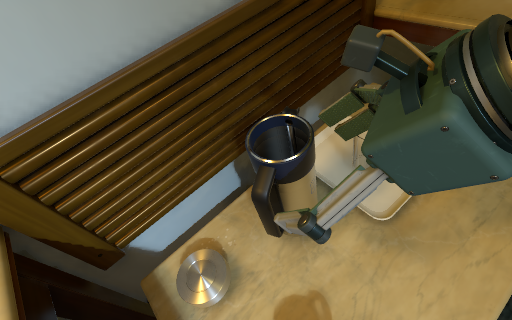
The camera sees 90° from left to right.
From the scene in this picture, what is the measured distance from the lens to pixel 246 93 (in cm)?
55.6

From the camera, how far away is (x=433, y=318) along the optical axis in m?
0.41

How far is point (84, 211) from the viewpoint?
447mm

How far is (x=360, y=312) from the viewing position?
17.23 inches

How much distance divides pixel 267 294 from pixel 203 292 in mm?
119

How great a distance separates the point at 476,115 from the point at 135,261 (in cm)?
68.4

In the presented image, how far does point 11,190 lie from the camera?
35.2 cm

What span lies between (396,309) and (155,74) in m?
0.55

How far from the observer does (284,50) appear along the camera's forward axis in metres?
0.57

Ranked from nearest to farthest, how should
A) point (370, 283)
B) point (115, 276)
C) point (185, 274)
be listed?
point (370, 283)
point (185, 274)
point (115, 276)

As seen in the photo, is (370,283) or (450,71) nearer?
(450,71)

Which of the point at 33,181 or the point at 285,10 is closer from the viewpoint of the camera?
the point at 33,181

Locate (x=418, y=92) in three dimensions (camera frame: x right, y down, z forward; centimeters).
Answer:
(11.2, -4.6, 17.7)

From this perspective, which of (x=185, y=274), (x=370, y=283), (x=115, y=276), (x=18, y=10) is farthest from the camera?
(x=115, y=276)

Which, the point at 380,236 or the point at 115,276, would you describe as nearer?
the point at 380,236

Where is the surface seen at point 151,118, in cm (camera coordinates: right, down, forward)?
(-18.5, -7.3, 45.6)

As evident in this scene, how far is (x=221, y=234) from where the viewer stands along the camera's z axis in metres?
0.58

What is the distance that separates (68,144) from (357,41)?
0.40m

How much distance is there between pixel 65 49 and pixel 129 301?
51.6 cm

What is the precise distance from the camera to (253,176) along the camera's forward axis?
762 mm

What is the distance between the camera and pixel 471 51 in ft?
0.51

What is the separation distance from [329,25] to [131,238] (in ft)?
2.16

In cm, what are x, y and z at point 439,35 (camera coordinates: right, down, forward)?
(43.1, -29.2, 60.6)
